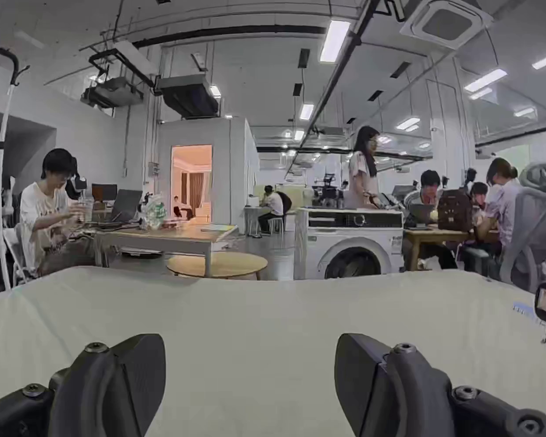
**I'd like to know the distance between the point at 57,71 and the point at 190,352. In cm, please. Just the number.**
650

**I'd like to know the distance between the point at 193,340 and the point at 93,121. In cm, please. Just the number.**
585

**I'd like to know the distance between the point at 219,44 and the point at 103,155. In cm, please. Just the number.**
397

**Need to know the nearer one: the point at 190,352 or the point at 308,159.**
point at 190,352

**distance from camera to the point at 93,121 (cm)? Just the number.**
428

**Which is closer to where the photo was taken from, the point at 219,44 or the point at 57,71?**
point at 57,71

